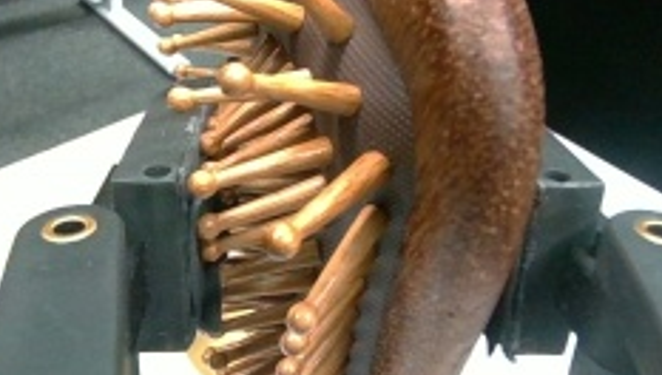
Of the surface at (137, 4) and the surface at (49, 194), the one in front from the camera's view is the surface at (49, 194).
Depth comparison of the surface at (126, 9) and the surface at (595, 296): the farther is the surface at (126, 9).
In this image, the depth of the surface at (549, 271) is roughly 90mm.
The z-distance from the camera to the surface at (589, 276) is 83mm.
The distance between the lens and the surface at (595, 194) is 86mm.
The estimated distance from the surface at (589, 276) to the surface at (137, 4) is 1978mm.
